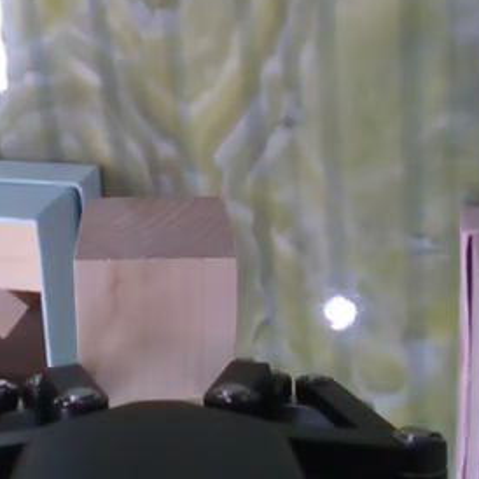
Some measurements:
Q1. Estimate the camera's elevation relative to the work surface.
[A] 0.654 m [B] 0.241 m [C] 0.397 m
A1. C

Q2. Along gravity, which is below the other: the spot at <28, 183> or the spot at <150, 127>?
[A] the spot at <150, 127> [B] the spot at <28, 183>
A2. A

